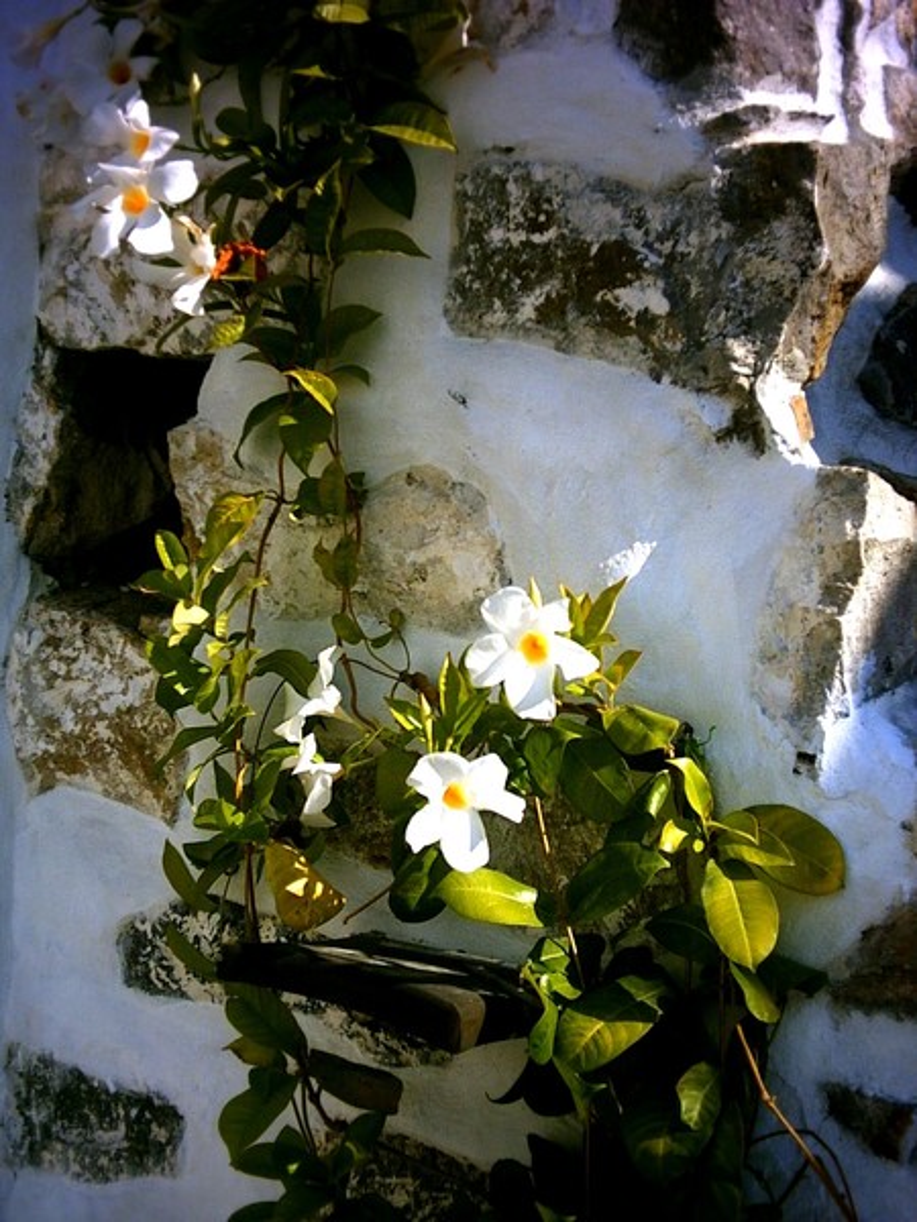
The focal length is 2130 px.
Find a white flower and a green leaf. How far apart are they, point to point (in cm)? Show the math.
White flower: pixel (526, 652), depth: about 121.3 cm
Green leaf: pixel (740, 913), depth: about 120.4 cm
Difference in the image plane: about 19.0 cm
Depth difference = 121.3 - 120.4 = 0.9 cm
Distance = sqrt(difference in the image plane^2 + depth difference^2) = sqrt(19.0^2 + 0.9^2) = 19.0 cm
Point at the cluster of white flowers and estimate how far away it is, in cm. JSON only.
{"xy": [119, 149], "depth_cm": 137.4}
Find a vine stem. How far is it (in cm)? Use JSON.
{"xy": [241, 699], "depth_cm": 136.0}
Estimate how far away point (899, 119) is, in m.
1.37
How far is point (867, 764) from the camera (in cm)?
124.5
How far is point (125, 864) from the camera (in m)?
1.48
